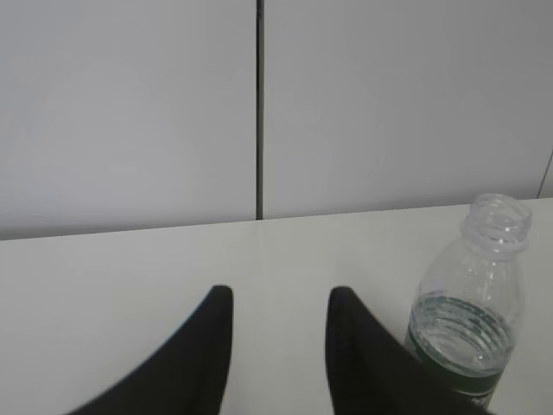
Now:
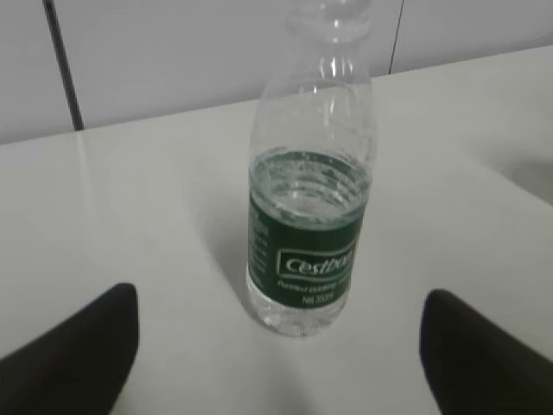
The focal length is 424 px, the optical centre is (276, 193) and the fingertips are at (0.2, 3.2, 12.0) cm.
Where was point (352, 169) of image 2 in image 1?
[498, 323]
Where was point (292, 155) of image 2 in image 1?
[445, 299]
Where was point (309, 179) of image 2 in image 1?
[456, 321]
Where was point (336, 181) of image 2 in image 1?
[481, 330]
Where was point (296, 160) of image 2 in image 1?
[448, 304]
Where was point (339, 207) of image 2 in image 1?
[480, 352]
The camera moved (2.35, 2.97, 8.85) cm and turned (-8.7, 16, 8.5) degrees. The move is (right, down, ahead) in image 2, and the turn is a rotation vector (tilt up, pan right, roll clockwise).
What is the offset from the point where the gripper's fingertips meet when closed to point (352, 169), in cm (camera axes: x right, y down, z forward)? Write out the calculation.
Same point in image 1: (498, 323)
Lens distortion: small
Without the rotation = (498, 323) rotated by (8.7, -16, -8.5) degrees = (369, 224)
Parallax in y = 224 - 169 = 55 px
Pixels from centre = 224 - 193 = 31 px
Depth = (focal length × move down - pixels from centre × move ahead) / parallax = (424 × 2.97 - 31 × 8.85) / 55 = (1259.28 - 274.35) / 55 = 984.93 / 55 = 17.9 cm
Right of the camera = (x - centre x) × depth / focal length = (352 - 276) × 17.9 / 424 = 3.2 cm
Down from the camera = (y - centre y) × depth / focal length = (169 - 193) × 17.9 / 424 = -1.0 cm
From the fingertips = (right, down, depth) - fingertips = (3.2, -1.0, 17.9) - (0.2, 3.2, 12.0) = (3.0, -4.2, 5.9) cm
Is that point where the fingertips would close? no
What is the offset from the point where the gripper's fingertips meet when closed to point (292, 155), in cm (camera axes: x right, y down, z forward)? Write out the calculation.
Same point in image 1: (445, 299)
Lens distortion: small
Without the rotation = (445, 299) rotated by (8.7, -16, -8.5) degrees = (324, 212)
Parallax in y = 212 - 155 = 57 px
Pixels from centre = 212 - 193 = 19 px
Depth = (focal length × move down - pixels from centre × move ahead) / parallax = (424 × 2.97 - 19 × 8.85) / 57 = (1259.28 - 168.15) / 57 = 1091.13 / 57 = 19.1 cm
Right of the camera = (x - centre x) × depth / focal length = (292 - 276) × 19.1 / 424 = 0.7 cm
Down from the camera = (y - centre y) × depth / focal length = (155 - 193) × 19.1 / 424 = -1.7 cm
From the fingertips = (right, down, depth) - fingertips = (0.7, -1.7, 19.1) - (0.2, 3.2, 12.0) = (0.5, -4.9, 7.1) cm
Is that point where the fingertips would close? no
